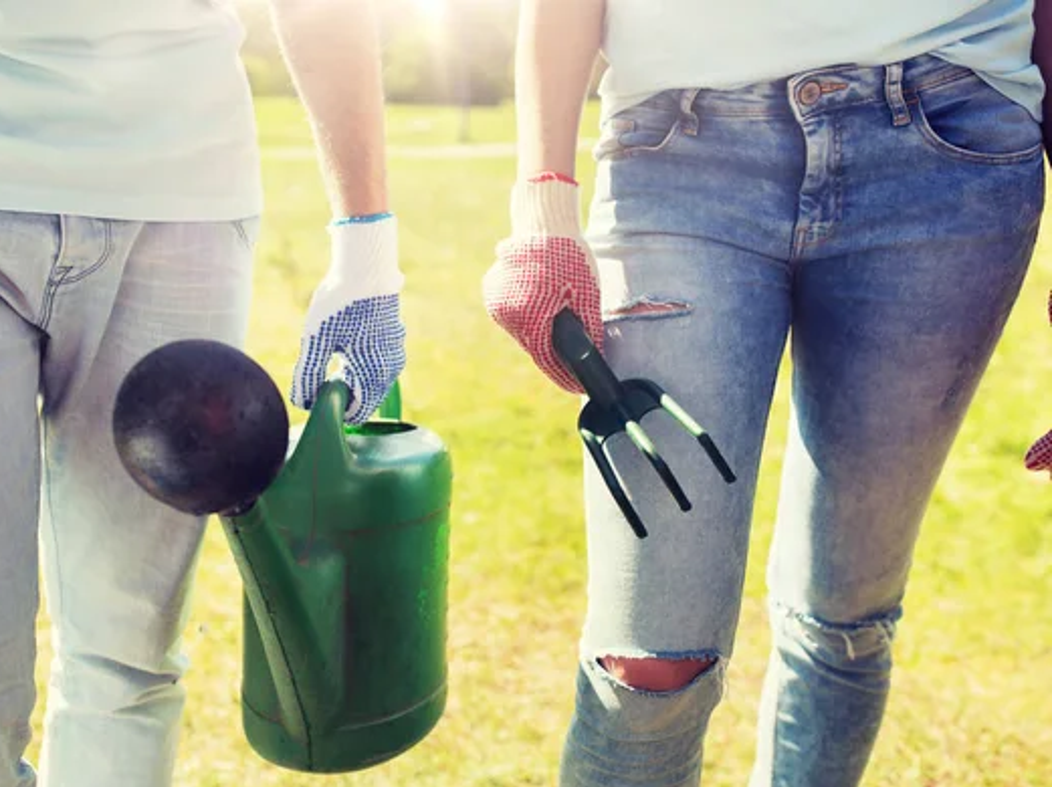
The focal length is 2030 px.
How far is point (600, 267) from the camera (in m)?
1.63
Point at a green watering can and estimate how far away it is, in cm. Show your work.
Location: (346, 592)
Endpoints: (326, 769), (346, 390)
Apparent size = √((346 - 326)² + (769 - 390)²) = 380 px
Real size ≈ 30.4 cm
Depth = focal length · real size / apparent size = 2030 · 30.4 / 380 = 162.4 cm
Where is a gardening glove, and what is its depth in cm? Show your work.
Location: (544, 273)
Endpoints: (542, 176), (556, 384)
Apparent size = √((556 - 542)² + (384 - 176)²) = 208 px
Real size ≈ 16.4 cm
Depth = focal length · real size / apparent size = 2030 · 16.4 / 208 = 160.1 cm
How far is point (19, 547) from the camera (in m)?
1.52
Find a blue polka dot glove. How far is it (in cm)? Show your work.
Location: (354, 319)
Endpoints: (346, 420), (374, 220)
Apparent size = √((374 - 346)² + (420 - 220)²) = 202 px
Real size ≈ 17.0 cm
Depth = focal length · real size / apparent size = 2030 · 17.0 / 202 = 170.8 cm
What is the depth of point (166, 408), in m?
1.38
